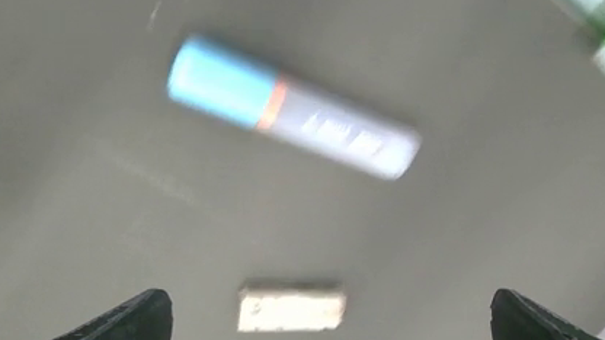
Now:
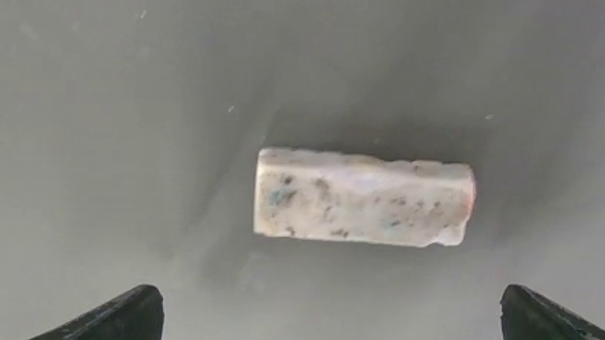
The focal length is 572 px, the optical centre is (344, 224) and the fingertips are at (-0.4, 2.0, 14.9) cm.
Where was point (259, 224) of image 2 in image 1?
[241, 326]
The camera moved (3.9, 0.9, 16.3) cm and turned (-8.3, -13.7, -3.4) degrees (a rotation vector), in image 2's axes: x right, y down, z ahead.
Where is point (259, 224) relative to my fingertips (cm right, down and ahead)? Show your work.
Match in image 1: (241, 326)
Lens distortion: small
Corrected for the turn = (241, 326) rotated by (8.3, 13.7, 3.4) degrees = (376, 239)
Parallax in x = 376 - 259 = 117 px
Pixels from centre = 376 - 344 = 32 px
Depth = (focal length * move right - pixels from centre * move ahead) / parallax = (572 * 3.9 - 32 * 16.3) / 117 = (2230.8 - 521.6) / 117 = 1709.2 / 117 = 14.6 cm
Right of the camera = (x - centre x) * depth / focal length = (259 - 344) * 14.6 / 572 = -2.2 cm
Down from the camera = (y - centre y) * depth / focal length = (224 - 224) * 14.6 / 572 = 0.0 cm
Offset = (right, down, depth) - fingertips = (-2.2, 0.0, 14.6) - (-0.4, 2.0, 14.9) = (-1.8, -2.0, -0.3) cm
Would the fingertips close on that exact spot? maybe
